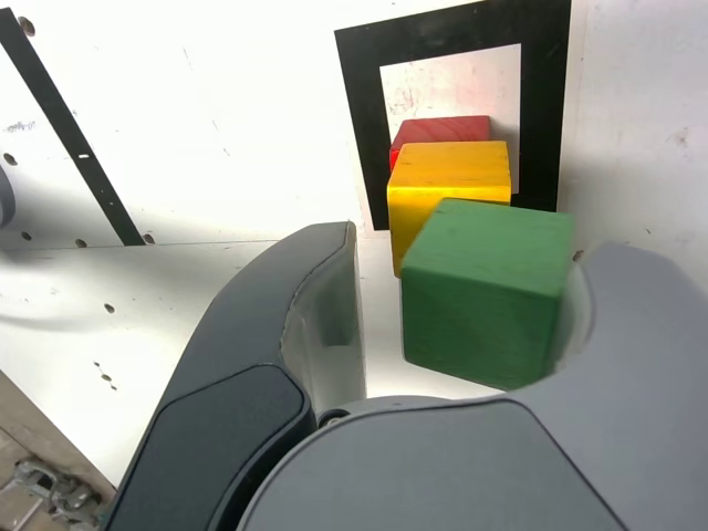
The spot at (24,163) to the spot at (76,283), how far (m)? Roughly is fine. 0.11 metres
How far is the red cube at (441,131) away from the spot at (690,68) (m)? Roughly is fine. 0.10 metres
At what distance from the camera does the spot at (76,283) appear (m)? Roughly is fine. 0.36 metres
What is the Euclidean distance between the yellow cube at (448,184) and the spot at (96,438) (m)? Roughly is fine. 0.59 metres
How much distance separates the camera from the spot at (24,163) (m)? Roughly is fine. 0.29 metres
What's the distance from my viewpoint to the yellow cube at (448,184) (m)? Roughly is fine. 0.14 metres
